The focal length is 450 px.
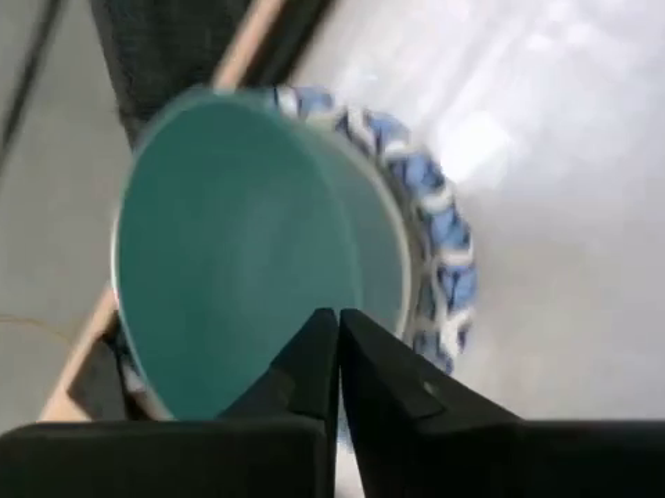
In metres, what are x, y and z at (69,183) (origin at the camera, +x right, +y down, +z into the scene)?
(-0.853, -0.215, 1.388)

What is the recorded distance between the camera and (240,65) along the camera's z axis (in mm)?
252

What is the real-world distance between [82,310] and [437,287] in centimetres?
146.4

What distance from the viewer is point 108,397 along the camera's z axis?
11.30 inches

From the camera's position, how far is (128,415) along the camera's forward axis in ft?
0.947

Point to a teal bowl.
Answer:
(250,249)

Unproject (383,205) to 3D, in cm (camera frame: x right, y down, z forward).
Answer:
(2.1, -1.8, 19.2)

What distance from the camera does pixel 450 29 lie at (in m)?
0.234

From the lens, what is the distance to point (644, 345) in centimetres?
21.1

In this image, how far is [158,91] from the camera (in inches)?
23.30

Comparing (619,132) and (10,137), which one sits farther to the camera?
(10,137)

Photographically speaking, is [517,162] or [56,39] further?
[56,39]

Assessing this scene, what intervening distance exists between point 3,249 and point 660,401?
1.849m

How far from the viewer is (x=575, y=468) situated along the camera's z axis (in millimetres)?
38

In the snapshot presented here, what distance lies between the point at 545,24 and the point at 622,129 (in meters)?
0.061

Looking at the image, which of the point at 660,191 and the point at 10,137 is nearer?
the point at 660,191

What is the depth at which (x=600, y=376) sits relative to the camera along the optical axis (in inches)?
8.52

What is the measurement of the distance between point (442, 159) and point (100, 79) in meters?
1.435
